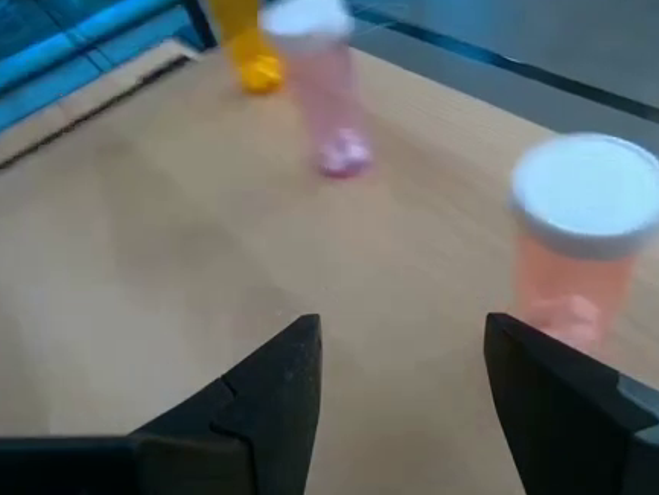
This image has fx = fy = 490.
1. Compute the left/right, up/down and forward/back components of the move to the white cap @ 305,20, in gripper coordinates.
Left: 0.029 m, up: 0.069 m, forward: 0.068 m.
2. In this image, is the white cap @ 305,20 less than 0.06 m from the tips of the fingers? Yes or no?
No.
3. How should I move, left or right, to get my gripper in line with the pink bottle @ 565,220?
Right.
